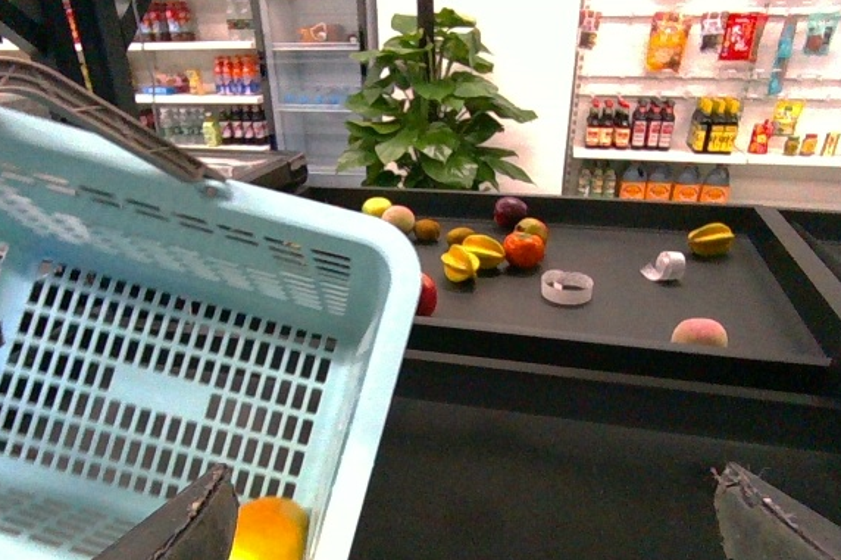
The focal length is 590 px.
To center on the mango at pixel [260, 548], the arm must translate left.
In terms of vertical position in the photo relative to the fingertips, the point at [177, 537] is further down.
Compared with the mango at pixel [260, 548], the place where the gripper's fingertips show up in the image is higher.
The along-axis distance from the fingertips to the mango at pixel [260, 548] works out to 20.4 cm.
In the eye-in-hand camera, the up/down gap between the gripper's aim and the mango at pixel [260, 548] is 25.5 cm down.
